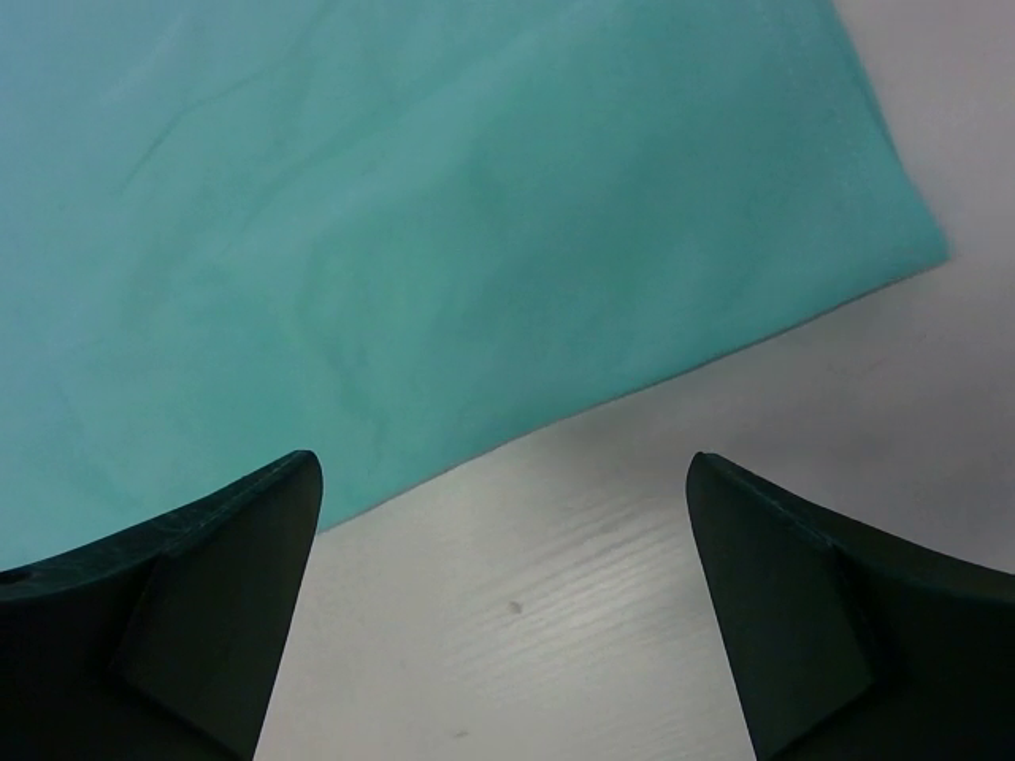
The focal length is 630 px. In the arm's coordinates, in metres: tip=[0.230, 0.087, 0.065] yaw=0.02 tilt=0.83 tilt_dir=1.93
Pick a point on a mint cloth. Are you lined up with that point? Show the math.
Mint cloth: pixel (383, 237)
Where the gripper would land, going straight down: (562, 415)
Gap right in the image ≈ -0.069 m
Gap up in the image ≈ 0.062 m
Image right, in the arm's axes = (cos(yaw), sin(yaw)) = (cos(0.02), sin(0.02)) = (1.000, 0.020)
Image up, in the arm's axes = (-sin(yaw), cos(yaw)) = (-0.020, 1.000)
Move = gap right * image right + gap up * image up = -0.069 * (1.000, 0.020) + 0.062 * (-0.020, 1.000) = (-0.070, 0.061) m
Goal = tip + move = (0.230, 0.087) + (-0.070, 0.061) = (0.160, 0.148) m
Length of the move = sqrt((-0.070)^2 + 0.061^2) = 0.093 m
Lined up (within 0.02 m)? 0.093 >= 0.02, so no
